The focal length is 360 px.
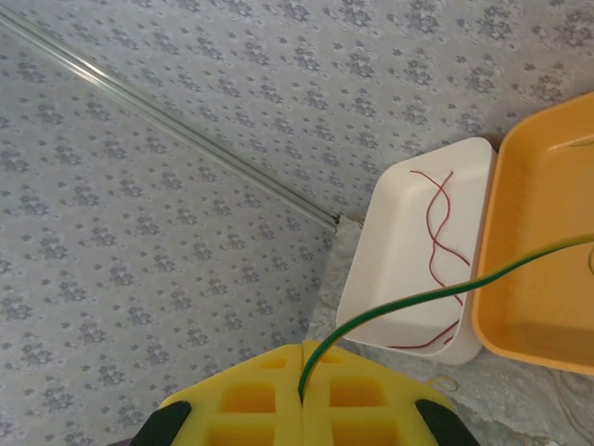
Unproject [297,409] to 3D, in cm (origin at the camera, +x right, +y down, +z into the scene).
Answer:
(0.0, 3.2, 6.1)

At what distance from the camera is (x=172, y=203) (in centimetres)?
80.5

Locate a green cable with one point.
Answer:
[418,297]

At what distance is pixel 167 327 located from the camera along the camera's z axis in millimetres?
749

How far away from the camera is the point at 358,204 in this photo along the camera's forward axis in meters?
0.933

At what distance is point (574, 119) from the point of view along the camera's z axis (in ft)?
1.619

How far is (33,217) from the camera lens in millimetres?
661

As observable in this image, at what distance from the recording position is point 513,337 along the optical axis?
0.458 m

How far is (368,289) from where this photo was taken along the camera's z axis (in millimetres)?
704

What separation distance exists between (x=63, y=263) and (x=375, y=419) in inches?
30.06

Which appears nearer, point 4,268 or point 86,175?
point 4,268

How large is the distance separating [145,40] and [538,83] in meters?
0.636

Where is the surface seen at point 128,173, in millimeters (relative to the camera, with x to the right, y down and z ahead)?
(-360, -106, 766)

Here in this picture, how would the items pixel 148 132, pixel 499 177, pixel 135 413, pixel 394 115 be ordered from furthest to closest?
pixel 148 132
pixel 135 413
pixel 394 115
pixel 499 177

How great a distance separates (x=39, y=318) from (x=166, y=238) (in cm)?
26.6

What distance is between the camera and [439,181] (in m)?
0.707

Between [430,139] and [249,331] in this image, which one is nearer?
[430,139]

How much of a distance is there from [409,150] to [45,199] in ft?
2.283
